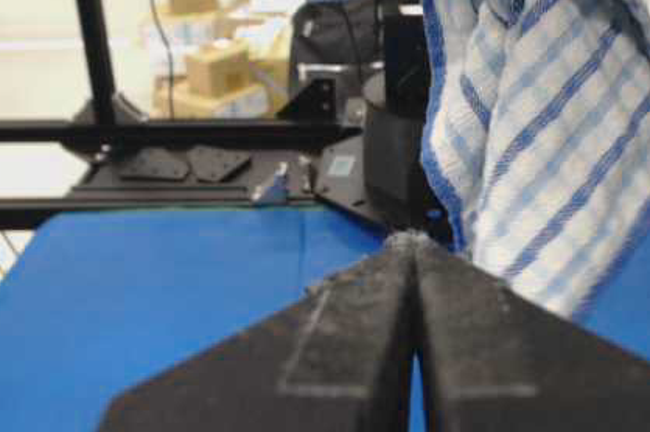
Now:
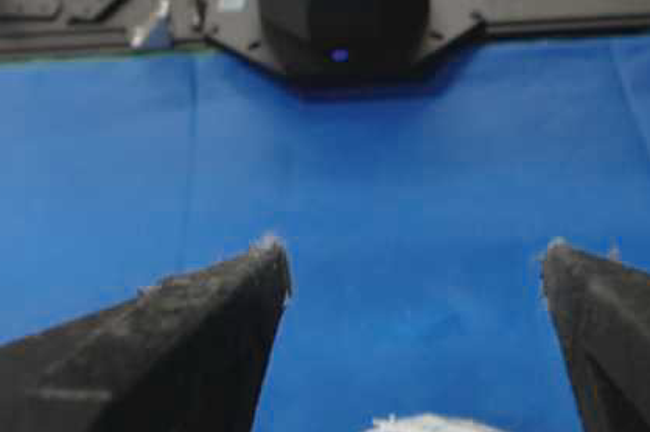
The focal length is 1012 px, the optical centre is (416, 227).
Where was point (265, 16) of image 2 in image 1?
[368, 182]
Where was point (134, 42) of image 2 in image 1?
[254, 197]
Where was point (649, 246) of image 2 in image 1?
out of view
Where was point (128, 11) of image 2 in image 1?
[247, 177]
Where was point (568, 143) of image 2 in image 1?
[640, 296]
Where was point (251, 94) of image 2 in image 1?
[354, 243]
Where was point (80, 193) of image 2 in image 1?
[200, 313]
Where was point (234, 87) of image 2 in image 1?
[339, 238]
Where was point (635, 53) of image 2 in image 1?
out of view
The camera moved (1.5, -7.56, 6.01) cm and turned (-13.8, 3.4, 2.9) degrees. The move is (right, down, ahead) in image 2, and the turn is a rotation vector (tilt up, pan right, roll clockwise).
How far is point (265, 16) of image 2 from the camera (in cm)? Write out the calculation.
Match in image 1: (368, 182)
Lens distortion: small
With the camera's turn undone = (368, 182) rotated by (13.8, -3.4, -2.9) degrees = (295, -66)
Parallax in y = -66 - 16 = -82 px
Pixels from centre = -66 - 227 = -293 px
Depth = (focal length * move down - pixels from centre * move ahead) / parallax = (1012 * (-7.56) - (-293) * 6.01) / (-82) = (-7650.72 - (-1760.93)) / (-82) = -5889.79 / (-82) = 71.8 cm
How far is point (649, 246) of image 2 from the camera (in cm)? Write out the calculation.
Match in image 1: out of view, so can't triangulate
Estimated depth ~ 57.3 cm
